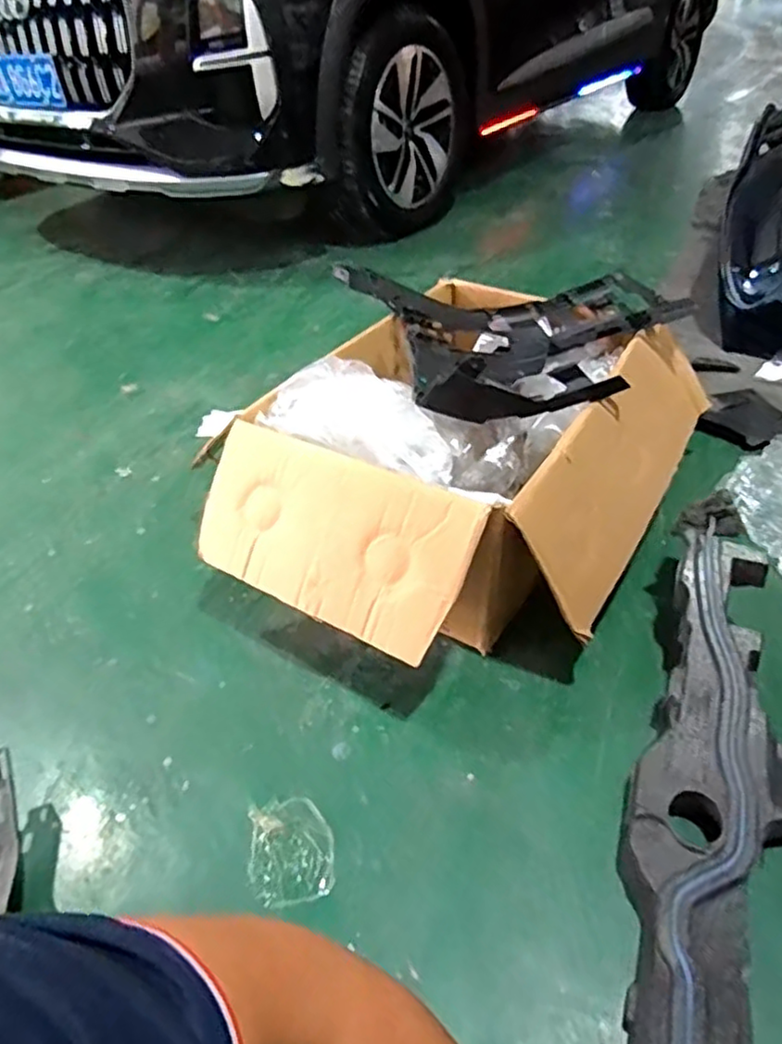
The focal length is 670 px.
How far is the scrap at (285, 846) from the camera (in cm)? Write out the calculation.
Opposite edges: (292, 797), (292, 906)
Real size ≈ 13.5 cm
Size in pixels = 906 - 797 = 109 px
Distance = focal length * real size / size in pixels = 670 * 13.5 / 109 = 83.0 cm
